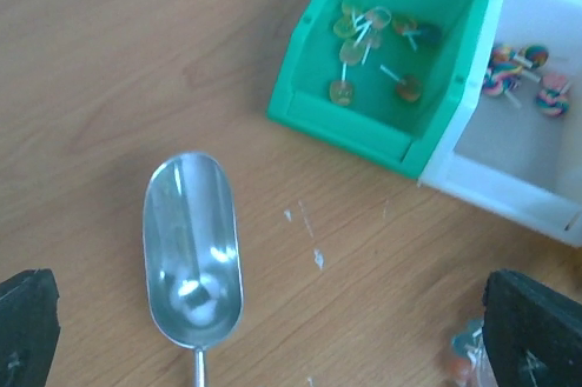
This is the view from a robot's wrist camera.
In gripper-forward terms, how far away is the white plastic bin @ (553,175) from the tips?
[A] 25.1 cm [B] 14.3 cm
A
Is the white plastic bin located on the left relative to the gripper in this image?
[A] No [B] Yes
A
Straight-line distance, gripper fingertips to the metal scoop?
[A] 13.3 cm [B] 35.5 cm [C] 8.1 cm [D] 21.7 cm
D
